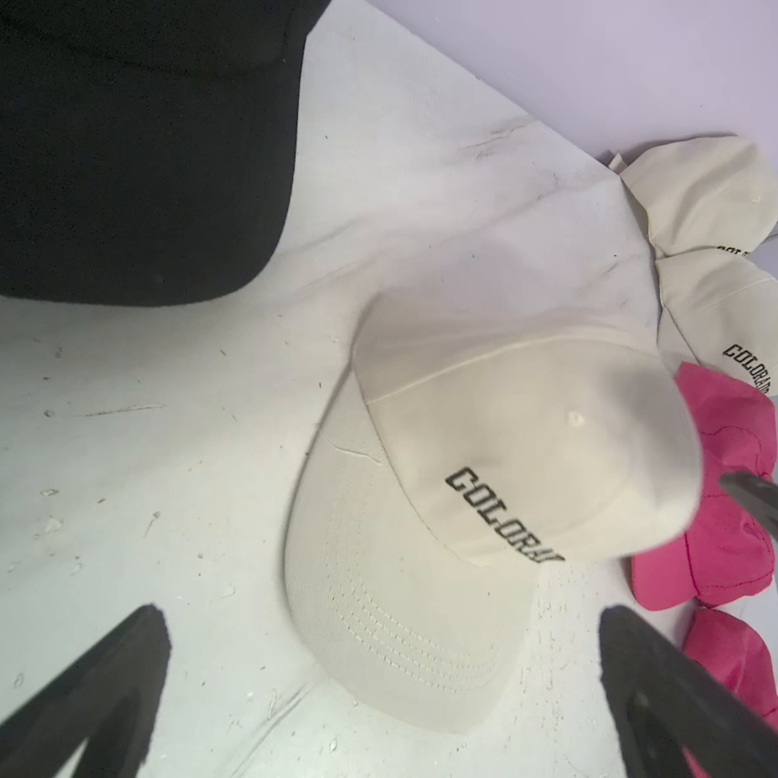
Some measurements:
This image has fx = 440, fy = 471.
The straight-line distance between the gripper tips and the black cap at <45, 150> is 16.7 cm.
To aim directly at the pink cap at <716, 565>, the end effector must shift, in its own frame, down.
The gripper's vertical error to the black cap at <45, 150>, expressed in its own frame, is 8.7 cm up.
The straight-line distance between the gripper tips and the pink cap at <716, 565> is 39.5 cm.
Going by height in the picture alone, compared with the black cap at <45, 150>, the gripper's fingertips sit lower.
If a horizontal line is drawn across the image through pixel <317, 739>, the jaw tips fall above it.
